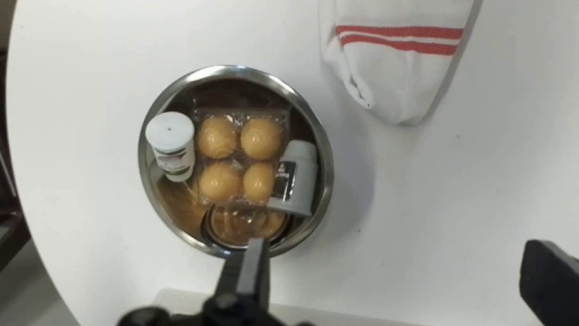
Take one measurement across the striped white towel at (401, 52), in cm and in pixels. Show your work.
Physical span ≈ 13.2 cm
Opposite edges: (321, 52), (460, 52)
Apparent span = 460 − 321 = 139 px
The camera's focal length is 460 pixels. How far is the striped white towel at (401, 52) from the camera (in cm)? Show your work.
Depth = focal length × physical span / apparent span = 460 × 13.2 / 139 = 43.7 cm
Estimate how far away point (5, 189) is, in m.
0.934
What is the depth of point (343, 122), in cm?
49.1
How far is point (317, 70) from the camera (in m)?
0.475
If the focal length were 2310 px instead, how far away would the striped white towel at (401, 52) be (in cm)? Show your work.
Depth = focal length × physical span / apparent span = 2310 × 13.2 / 139 = 219.4 cm
